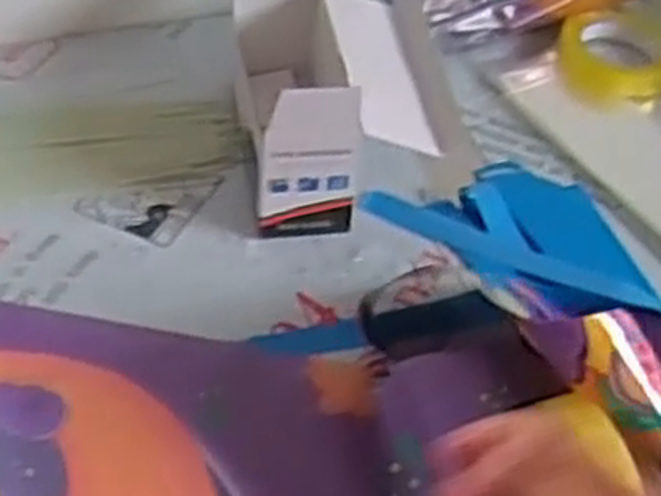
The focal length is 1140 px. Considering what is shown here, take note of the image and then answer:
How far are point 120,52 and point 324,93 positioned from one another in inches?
12.68

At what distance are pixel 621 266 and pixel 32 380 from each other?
1.568 feet

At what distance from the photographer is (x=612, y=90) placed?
3.571 ft

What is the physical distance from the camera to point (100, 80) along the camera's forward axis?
3.470ft

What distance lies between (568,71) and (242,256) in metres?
0.408

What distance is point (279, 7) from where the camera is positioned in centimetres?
98.4

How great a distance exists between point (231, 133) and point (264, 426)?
0.312 m

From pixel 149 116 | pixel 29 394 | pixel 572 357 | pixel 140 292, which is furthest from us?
pixel 149 116

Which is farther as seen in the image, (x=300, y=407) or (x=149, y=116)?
(x=149, y=116)

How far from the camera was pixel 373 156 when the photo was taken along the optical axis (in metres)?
0.977

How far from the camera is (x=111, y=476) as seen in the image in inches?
29.36

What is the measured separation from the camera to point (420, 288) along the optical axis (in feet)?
2.913

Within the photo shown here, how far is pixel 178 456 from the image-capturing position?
0.757 meters

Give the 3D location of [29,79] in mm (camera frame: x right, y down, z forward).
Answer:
(-279, -157, 1061)

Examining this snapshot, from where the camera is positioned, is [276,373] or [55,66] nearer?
[276,373]

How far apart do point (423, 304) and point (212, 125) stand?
0.272 m

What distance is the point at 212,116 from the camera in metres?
1.020

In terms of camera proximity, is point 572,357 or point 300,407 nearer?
point 572,357

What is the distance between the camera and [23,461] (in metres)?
0.753

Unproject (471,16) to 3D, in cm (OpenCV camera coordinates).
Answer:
(13.3, -21.9, 106.7)

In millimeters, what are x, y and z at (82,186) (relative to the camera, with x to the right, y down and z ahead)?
(-213, -53, 981)

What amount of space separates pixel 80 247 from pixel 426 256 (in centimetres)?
27.3

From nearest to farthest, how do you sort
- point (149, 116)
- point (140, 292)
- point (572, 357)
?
point (572, 357), point (140, 292), point (149, 116)
